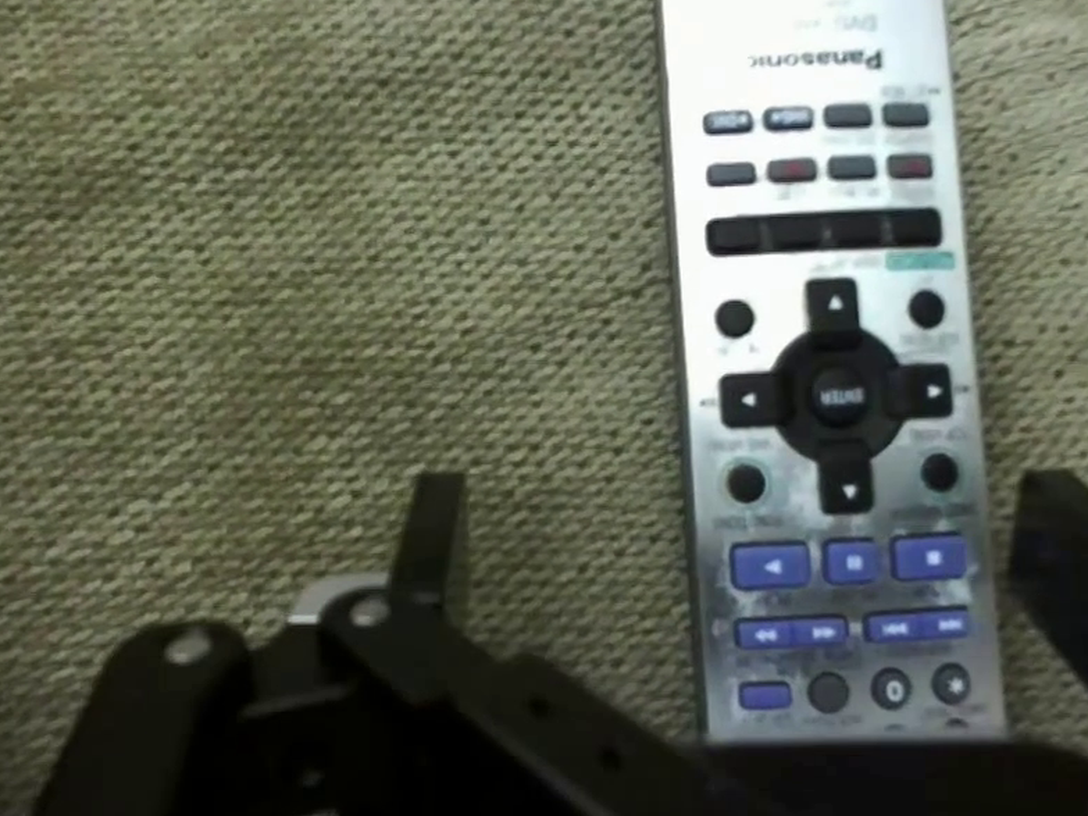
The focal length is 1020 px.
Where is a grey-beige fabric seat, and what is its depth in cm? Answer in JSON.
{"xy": [161, 243], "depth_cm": 18.8}
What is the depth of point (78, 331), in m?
0.182
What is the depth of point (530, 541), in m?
0.180
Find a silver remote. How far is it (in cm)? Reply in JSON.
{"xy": [834, 455], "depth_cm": 16.6}
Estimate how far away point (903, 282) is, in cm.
17.1
